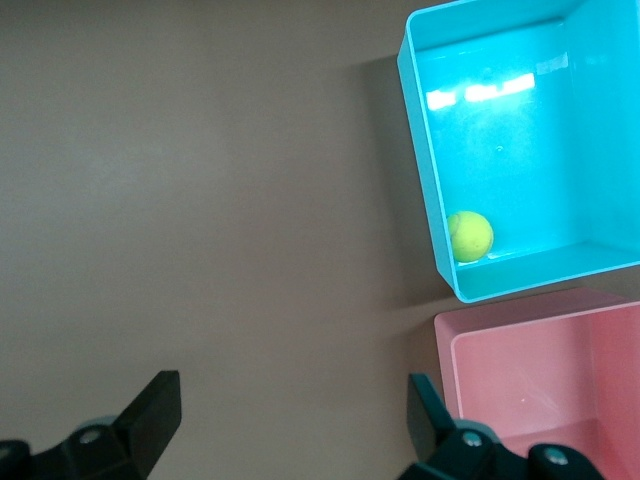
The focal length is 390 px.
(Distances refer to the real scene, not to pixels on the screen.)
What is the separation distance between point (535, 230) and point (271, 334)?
1.280 ft

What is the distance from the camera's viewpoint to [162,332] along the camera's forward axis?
0.537m

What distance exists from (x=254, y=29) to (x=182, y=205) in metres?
0.242

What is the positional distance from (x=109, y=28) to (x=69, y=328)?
401 millimetres

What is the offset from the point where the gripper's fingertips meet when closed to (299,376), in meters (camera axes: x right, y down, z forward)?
(-0.022, 0.132, 0.386)

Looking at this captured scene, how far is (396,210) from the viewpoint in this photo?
1.701 feet

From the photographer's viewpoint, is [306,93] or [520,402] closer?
[306,93]

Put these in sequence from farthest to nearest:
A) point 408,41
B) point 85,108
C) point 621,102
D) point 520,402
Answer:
point 520,402, point 85,108, point 621,102, point 408,41

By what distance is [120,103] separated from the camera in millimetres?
493

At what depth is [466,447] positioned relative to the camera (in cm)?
10.1

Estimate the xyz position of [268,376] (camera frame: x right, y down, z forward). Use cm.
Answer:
(-7.7, 19.2, 54.9)

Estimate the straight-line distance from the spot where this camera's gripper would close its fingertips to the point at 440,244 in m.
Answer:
0.348

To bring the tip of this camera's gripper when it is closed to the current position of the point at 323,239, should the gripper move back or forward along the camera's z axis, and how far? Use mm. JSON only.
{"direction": "forward", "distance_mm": 358}

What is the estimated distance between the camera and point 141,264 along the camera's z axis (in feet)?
1.716

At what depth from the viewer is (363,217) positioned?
519 mm

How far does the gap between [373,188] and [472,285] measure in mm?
175

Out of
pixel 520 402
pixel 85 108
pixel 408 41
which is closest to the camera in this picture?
pixel 408 41

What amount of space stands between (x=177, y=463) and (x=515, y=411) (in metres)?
0.503

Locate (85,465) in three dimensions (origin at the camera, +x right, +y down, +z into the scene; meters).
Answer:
(-0.059, 0.055, 0.095)

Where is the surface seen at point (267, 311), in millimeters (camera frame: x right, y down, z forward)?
(-76, 97, 535)

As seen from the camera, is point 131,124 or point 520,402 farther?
point 520,402

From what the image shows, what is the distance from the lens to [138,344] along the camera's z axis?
0.539 metres

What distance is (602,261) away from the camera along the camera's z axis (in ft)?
1.478

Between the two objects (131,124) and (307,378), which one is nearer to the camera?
(131,124)

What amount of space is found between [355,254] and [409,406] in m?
0.385

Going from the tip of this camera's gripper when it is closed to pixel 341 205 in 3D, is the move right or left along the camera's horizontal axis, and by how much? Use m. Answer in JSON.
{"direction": "right", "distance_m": 0.036}

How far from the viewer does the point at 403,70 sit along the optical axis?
1.510 ft
